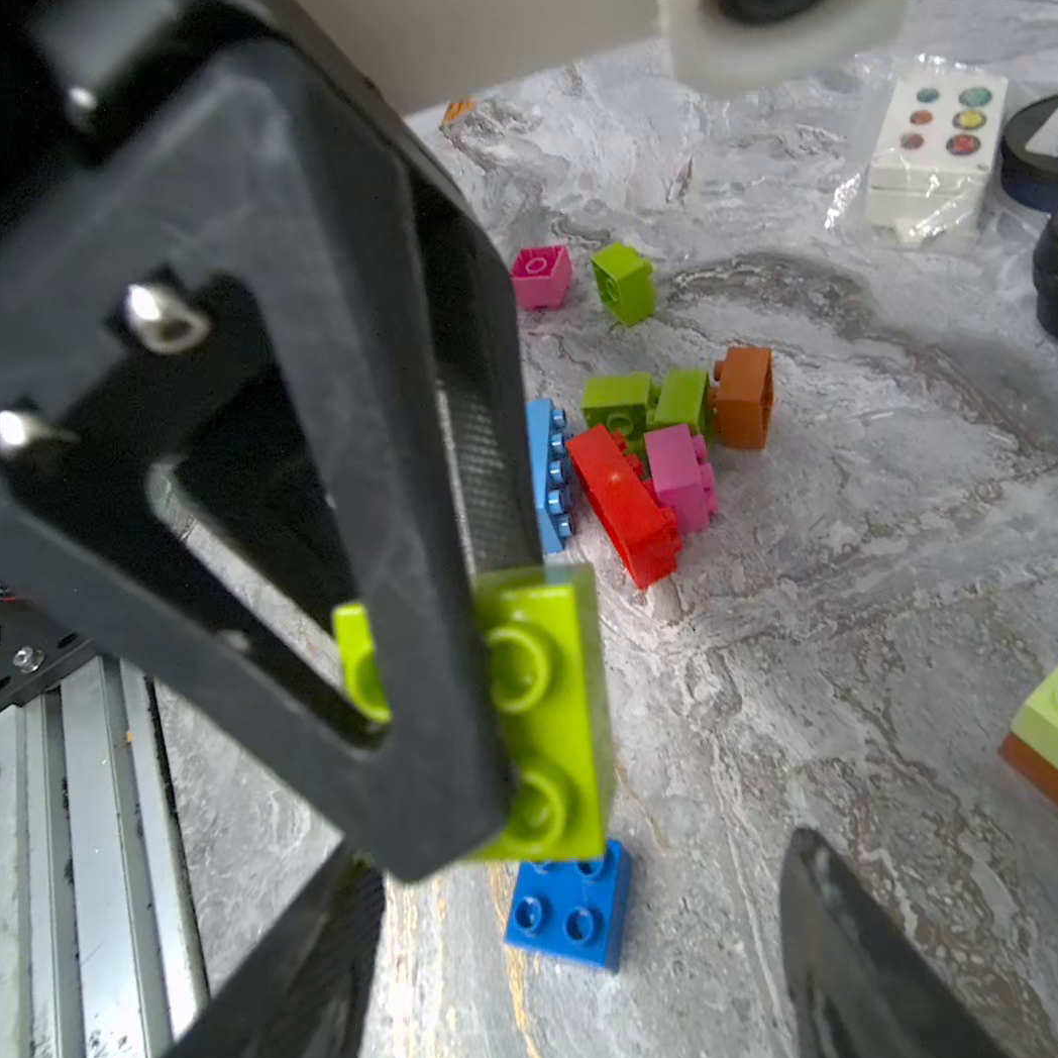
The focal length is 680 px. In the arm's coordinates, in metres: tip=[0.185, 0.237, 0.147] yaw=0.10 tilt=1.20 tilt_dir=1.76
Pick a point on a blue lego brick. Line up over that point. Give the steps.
Blue lego brick: at (568, 895)
Where the gripper would land: (587, 873)
Offset right in the picture ~ -0.034 m
Offset up in the picture ~ 0.025 m (as if seen from straight overhead; perspective puts the point's pixel below the landing spot)
Picture right, in the arm's axes = (cos(yaw), sin(yaw)) = (cos(0.10), sin(0.10)) = (0.995, 0.100)
Picture up, in the arm's axes = (-sin(yaw), cos(yaw)) = (-0.100, 0.995)
Move = offset right * picture right + offset up * picture up = -0.034 * (0.995, 0.100) + 0.025 * (-0.100, 0.995) = (-0.036, 0.021) m
New position = tip + move = (0.185, 0.237) + (-0.036, 0.021) = (0.149, 0.258) m
Distance to move = sqrt((-0.036)**2 + 0.021**2) = 0.042 m
Lined up before the move (within 0.02 m)? 0.042 >= 0.02, so no
